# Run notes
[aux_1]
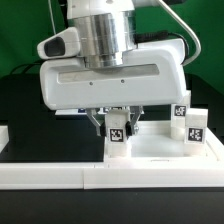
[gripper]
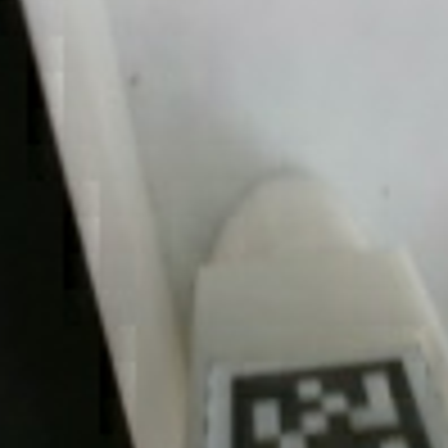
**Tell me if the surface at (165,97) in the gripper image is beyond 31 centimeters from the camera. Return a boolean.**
false

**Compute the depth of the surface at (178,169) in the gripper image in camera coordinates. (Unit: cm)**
13.5

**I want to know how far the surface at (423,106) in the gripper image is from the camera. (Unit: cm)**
13.6

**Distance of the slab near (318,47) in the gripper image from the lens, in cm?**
13.3

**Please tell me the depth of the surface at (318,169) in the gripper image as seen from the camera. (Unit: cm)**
13.6

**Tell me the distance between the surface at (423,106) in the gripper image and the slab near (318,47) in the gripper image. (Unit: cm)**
2.1

